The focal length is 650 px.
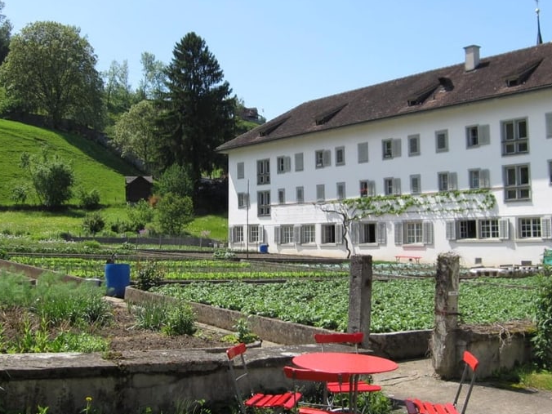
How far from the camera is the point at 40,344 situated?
716cm

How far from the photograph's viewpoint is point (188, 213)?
52.8 meters

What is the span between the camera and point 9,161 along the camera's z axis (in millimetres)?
75948

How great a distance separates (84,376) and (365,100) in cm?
4509

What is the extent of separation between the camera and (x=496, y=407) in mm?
7065

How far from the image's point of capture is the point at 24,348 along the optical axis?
706 cm

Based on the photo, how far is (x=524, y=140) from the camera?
3608 cm

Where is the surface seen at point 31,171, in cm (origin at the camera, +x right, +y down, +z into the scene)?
(-2466, -354, 6515)

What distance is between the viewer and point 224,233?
60.5 metres

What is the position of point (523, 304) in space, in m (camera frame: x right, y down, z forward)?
(5.29, 2.10, 14.06)

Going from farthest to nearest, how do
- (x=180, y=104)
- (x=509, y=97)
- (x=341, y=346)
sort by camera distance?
(x=180, y=104)
(x=509, y=97)
(x=341, y=346)

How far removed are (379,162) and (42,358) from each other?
130 ft

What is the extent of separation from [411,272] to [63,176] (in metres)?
46.1

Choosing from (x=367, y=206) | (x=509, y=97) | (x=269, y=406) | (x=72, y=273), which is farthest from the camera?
(x=367, y=206)

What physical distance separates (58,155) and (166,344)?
239 ft

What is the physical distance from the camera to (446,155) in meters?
39.9

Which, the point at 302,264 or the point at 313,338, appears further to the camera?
the point at 302,264

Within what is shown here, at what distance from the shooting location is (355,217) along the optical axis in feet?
145

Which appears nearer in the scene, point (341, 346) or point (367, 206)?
point (341, 346)

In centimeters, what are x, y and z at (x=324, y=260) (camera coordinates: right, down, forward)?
(256, 285, 3448)

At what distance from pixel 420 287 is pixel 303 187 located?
30.6 meters

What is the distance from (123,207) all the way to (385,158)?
33.8m
